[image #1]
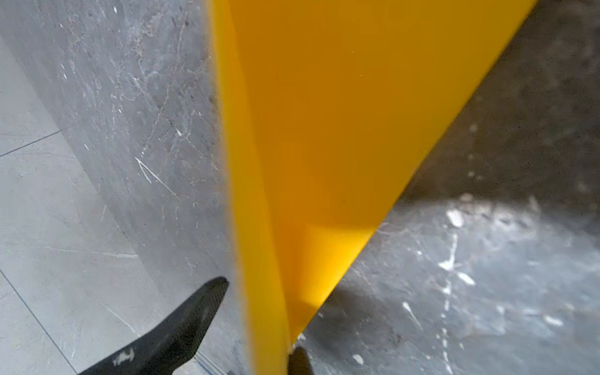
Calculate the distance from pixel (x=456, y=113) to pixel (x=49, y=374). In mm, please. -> around 760 mm
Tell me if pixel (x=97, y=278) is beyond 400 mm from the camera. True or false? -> true
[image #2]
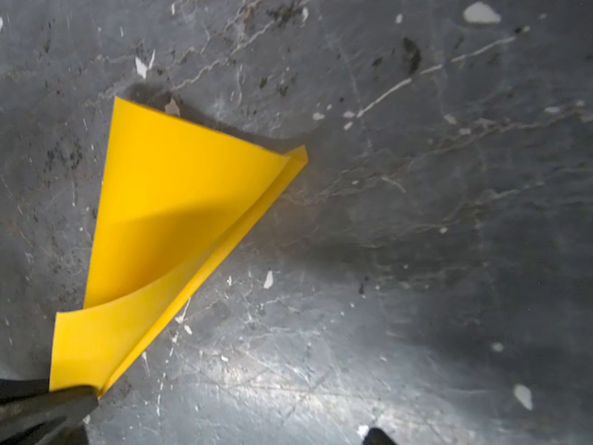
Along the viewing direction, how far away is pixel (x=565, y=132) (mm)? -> around 114 mm
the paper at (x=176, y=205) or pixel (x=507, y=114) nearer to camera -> pixel (x=507, y=114)
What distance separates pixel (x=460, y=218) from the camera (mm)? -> around 123 mm
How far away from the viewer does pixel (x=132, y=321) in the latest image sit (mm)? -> around 153 mm
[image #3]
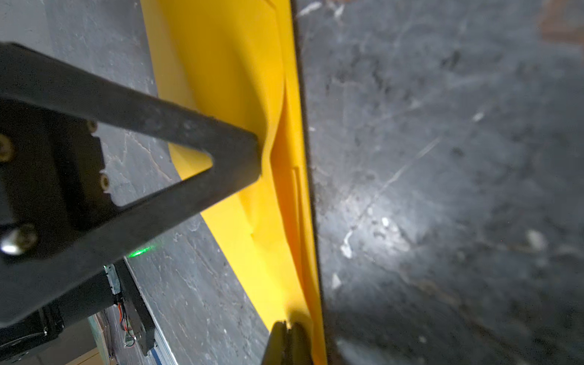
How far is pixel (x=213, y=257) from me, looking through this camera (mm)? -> around 133 mm
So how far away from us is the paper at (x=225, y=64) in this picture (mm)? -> around 91 mm
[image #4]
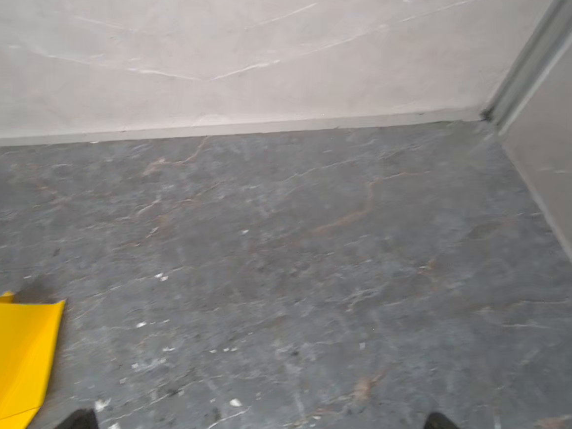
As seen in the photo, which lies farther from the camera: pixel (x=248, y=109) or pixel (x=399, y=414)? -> pixel (x=248, y=109)
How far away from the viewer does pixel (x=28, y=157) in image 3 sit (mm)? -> around 63 mm
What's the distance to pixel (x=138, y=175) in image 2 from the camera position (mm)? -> around 157 mm
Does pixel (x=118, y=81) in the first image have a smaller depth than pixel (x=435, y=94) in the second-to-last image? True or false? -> false
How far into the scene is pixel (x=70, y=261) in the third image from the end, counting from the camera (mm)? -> around 178 mm
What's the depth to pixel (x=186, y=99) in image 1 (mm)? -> around 166 mm
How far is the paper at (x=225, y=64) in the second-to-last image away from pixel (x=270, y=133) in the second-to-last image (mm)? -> around 32 mm
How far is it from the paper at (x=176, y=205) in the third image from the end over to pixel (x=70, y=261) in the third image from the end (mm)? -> around 80 mm
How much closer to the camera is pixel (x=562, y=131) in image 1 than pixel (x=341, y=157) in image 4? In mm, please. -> 409 mm
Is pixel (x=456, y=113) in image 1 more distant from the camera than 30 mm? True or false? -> true
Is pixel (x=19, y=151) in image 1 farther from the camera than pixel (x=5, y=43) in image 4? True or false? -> true
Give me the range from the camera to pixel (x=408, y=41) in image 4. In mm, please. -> around 468 mm
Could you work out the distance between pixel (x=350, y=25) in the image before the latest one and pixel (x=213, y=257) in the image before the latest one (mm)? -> around 117 mm
